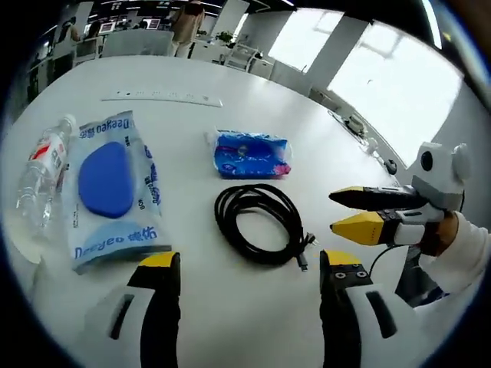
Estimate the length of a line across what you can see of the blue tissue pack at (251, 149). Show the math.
Real size ~ 7.2 cm
Edge pixels: (251, 133), (251, 179)
Size in the image = 179 - 133 = 46 px
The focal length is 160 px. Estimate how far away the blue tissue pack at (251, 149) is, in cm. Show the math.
Depth = focal length * real size / size in the image = 160 * 7.2 / 46 = 25.0 cm
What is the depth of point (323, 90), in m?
2.160
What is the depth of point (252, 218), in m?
0.195
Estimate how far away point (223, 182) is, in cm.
21.2
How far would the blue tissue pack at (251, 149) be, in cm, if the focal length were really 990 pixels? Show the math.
Depth = focal length * real size / size in the image = 990 * 7.2 / 46 = 155.0 cm
